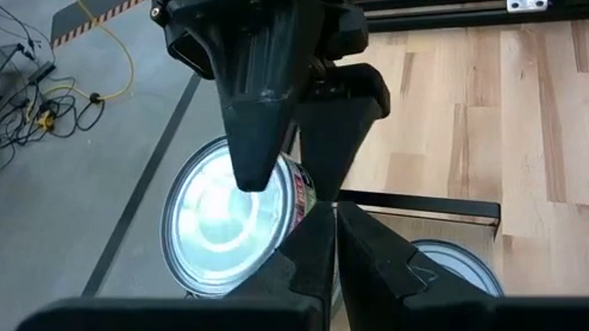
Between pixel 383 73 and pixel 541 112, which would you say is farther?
pixel 383 73

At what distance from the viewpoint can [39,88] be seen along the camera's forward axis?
8.265 feet

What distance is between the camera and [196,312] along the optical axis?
0.116 feet

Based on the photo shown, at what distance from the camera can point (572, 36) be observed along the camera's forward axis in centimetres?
50.7

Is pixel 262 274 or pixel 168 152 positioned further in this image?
pixel 168 152

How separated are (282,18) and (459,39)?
1.665 feet

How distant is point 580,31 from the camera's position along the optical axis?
1.664 feet

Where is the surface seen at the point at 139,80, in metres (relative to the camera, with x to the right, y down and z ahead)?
(-0.897, -0.494, 2.224)

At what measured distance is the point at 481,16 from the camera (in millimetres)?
555

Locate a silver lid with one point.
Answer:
[227,212]

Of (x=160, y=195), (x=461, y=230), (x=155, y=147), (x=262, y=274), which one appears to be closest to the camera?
(x=262, y=274)

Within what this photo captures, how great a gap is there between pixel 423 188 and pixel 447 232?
0.654 feet

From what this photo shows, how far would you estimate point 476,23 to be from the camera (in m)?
0.564

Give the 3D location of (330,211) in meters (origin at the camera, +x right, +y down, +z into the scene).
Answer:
(0.009, 0.011, 0.097)

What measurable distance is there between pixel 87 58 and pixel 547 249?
2806mm

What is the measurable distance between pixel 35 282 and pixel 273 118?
2.000m

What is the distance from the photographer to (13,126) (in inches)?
93.57

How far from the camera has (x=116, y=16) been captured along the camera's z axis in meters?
2.705
